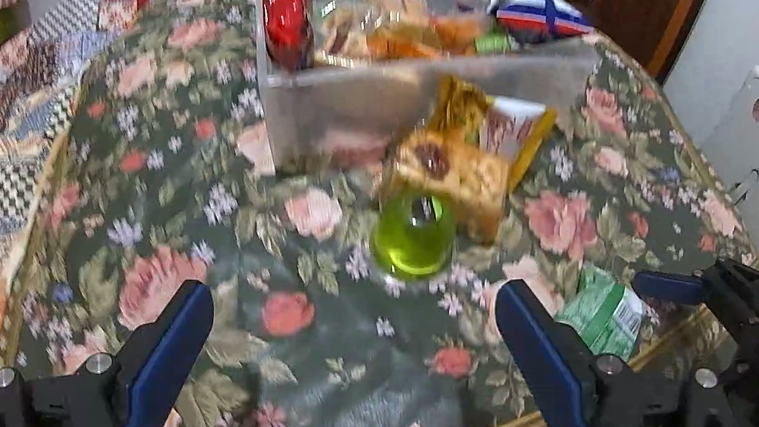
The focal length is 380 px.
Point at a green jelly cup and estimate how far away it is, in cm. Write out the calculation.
Pixel: (412, 238)
Endpoints: (399, 279), (429, 194)
Span in pixels = sqrt((429 - 399)^2 + (279 - 194)^2) = 90 px
Physical span: about 5.0 cm
Depth = focal length * physical span / span in pixels = 380 * 5.0 / 90 = 21.1 cm
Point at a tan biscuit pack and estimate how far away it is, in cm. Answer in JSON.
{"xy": [448, 176], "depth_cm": 22.5}
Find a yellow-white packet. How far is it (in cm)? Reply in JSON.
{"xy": [511, 132], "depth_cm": 23.7}
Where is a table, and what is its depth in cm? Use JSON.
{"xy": [293, 338], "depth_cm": 18.0}
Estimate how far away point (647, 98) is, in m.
0.330
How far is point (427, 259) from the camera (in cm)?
20.4
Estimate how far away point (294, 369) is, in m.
0.168
